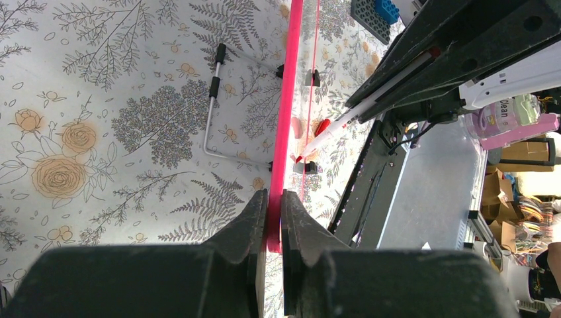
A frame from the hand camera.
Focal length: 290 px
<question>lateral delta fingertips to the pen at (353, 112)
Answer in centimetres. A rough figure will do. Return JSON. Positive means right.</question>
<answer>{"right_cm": 6}</answer>
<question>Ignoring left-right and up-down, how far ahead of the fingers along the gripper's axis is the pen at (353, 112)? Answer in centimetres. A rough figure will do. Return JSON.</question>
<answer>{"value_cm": 8}</answer>
